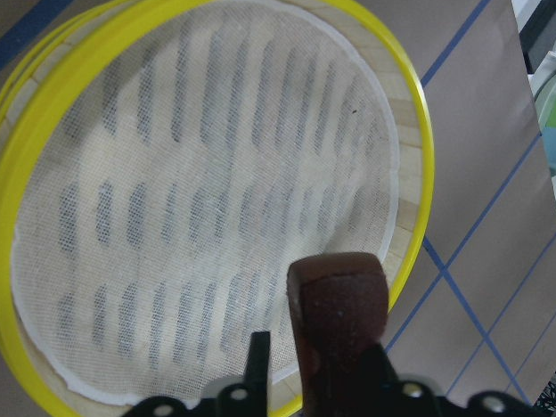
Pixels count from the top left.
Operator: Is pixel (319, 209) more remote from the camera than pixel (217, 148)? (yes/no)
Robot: yes
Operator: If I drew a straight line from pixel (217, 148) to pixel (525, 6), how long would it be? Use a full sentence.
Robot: Measured in 3D, the distance from pixel (217, 148) to pixel (525, 6) is 23.1 in.
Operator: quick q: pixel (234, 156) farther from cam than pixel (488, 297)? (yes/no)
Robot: no
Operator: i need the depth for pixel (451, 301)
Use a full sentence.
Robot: The range from the camera to pixel (451, 301) is 22.2 in.
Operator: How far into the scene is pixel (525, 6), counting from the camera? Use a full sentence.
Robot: From the lens, pixel (525, 6) is about 22.4 in away.
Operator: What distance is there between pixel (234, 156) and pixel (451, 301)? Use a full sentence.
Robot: The straight-line distance between pixel (234, 156) and pixel (451, 301) is 18.5 in.
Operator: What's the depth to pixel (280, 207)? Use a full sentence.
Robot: Looking through the camera, pixel (280, 207) is about 9.1 in away.
